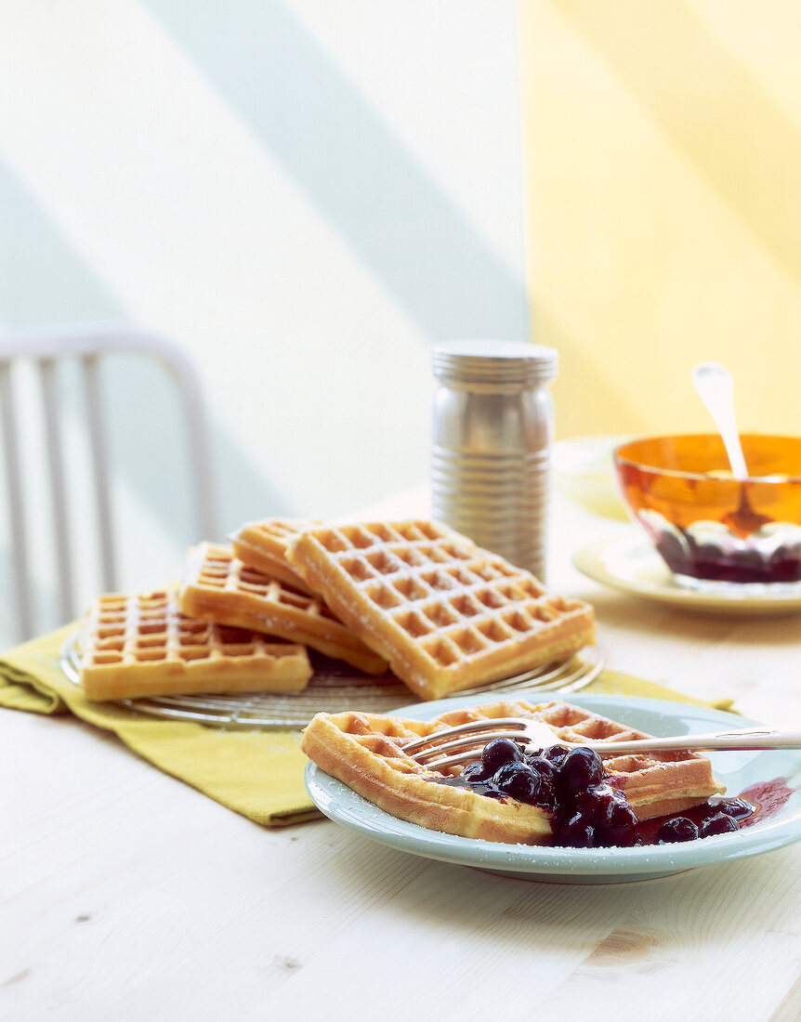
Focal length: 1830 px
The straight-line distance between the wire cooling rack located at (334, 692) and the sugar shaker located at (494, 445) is 193 mm.
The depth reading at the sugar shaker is 986 mm.
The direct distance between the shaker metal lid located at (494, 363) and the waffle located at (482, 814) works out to 367 mm.
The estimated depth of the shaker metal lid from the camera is 982 mm.
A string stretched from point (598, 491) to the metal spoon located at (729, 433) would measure 169 mm.
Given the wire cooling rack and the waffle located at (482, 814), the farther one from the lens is the wire cooling rack.
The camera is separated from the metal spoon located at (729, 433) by 1021 mm.
